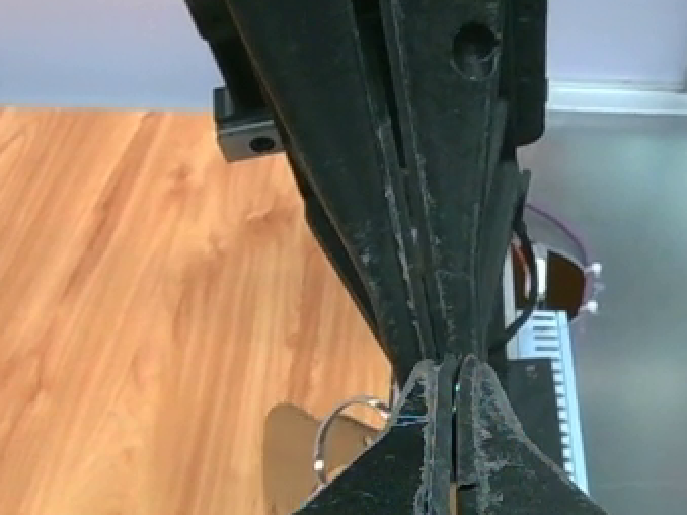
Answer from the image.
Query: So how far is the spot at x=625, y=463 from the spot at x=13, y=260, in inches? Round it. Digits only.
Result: 20
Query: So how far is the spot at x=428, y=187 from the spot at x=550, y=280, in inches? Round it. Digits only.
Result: 22
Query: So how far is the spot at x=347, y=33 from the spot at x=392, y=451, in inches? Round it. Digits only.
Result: 3
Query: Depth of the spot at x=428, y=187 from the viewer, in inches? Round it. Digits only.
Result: 6
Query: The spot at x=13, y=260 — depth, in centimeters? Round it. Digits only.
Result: 75
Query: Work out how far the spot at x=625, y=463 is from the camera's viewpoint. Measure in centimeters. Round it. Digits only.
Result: 56
